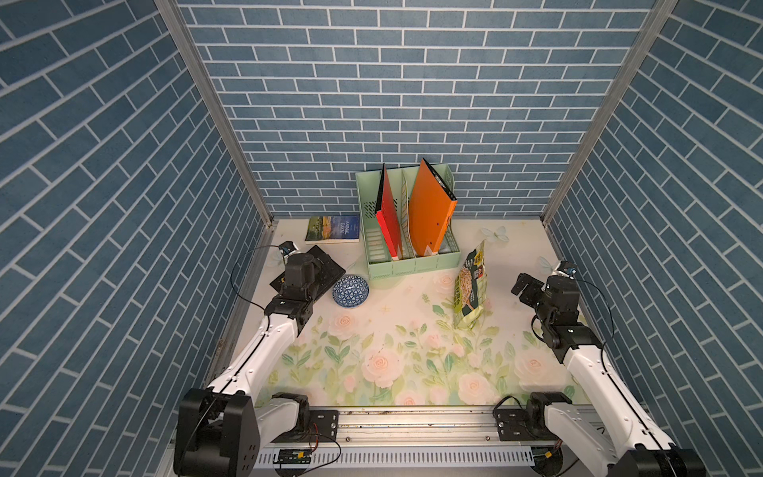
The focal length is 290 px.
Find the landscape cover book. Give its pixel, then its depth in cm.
(321, 229), 118.0 cm
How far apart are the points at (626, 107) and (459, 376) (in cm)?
91.1
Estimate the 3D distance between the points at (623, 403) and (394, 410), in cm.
52.2
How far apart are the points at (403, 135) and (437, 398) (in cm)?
80.7
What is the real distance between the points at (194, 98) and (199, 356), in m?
0.730
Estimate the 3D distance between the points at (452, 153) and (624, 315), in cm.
72.7
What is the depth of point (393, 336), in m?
0.910
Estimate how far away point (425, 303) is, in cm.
98.6
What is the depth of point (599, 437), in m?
0.537
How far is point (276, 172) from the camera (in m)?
1.096
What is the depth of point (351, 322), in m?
0.934
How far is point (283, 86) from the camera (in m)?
0.859
